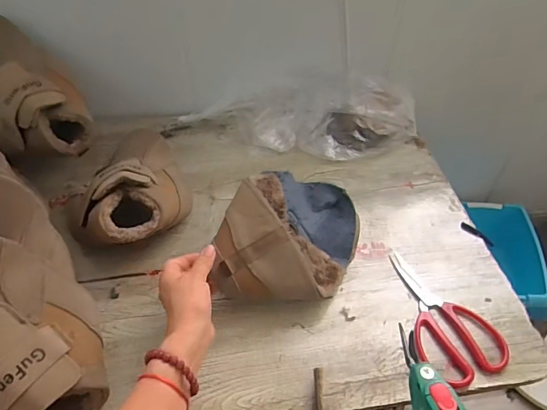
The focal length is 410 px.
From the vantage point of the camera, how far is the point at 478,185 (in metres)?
1.210

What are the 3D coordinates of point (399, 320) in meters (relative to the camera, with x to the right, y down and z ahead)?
(0.168, 0.154, 0.545)

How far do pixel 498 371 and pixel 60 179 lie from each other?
2.396 ft

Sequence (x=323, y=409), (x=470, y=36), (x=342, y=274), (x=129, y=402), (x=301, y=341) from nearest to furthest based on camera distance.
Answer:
(x=129, y=402)
(x=323, y=409)
(x=301, y=341)
(x=342, y=274)
(x=470, y=36)

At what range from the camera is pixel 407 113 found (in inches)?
31.87

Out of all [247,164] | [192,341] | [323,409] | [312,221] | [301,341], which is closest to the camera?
[192,341]

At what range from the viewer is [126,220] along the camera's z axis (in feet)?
1.767

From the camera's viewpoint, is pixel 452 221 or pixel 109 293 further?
pixel 452 221

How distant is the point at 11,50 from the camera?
65.9 cm

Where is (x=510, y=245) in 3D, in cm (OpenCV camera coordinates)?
(64.8, 11.2, 111.9)

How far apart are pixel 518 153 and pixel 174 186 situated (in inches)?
39.20

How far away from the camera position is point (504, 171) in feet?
3.874

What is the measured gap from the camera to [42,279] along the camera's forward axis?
433 mm

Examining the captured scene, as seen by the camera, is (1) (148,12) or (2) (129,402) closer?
(2) (129,402)

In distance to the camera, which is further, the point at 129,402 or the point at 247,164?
the point at 247,164

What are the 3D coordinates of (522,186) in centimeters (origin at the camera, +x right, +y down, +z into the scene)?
(74.3, -5.4, 121.9)

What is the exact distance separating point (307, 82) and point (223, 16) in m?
0.212

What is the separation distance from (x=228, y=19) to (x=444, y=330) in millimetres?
686

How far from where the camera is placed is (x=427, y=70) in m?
1.049

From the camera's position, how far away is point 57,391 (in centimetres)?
39.9

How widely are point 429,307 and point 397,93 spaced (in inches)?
17.44

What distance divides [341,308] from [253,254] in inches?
5.80

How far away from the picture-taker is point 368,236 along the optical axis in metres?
0.642
